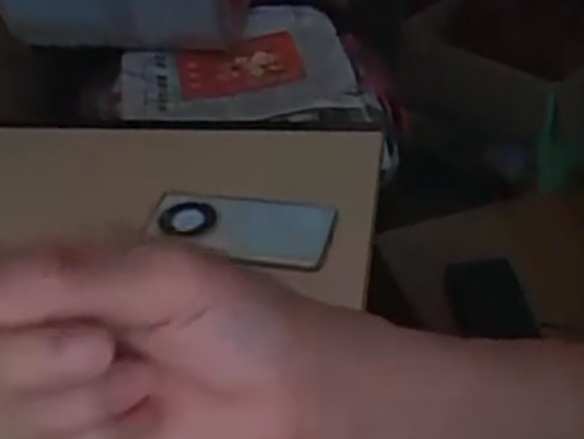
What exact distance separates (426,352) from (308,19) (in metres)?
1.09

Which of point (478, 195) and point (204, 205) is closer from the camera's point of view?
point (204, 205)

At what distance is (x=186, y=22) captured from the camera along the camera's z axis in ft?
4.22

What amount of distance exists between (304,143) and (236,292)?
0.62 m

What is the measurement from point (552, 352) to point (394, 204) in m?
1.36

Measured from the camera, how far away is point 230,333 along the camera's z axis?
0.25m

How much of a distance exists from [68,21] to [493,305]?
0.79 m

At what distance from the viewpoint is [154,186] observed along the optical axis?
0.91m

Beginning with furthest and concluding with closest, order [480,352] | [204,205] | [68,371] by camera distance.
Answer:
1. [204,205]
2. [480,352]
3. [68,371]

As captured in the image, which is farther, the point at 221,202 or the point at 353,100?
the point at 353,100

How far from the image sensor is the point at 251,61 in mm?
1278

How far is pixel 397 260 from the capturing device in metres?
0.91

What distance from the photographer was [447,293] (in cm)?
93.4

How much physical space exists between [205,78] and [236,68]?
50 mm

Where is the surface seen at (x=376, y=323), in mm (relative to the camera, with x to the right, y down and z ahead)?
(32, 39, 309)

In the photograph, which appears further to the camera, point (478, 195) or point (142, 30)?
point (478, 195)

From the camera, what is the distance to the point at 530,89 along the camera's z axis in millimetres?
1535

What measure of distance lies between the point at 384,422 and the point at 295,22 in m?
1.12

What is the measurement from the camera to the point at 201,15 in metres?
1.26

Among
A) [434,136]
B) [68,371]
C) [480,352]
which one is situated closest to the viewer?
[68,371]

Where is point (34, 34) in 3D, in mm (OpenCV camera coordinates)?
(-404, -291, 1348)

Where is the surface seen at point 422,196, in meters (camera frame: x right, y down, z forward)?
(0.274, -0.048, 1.718)

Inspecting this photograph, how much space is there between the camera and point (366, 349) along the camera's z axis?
29.8 cm
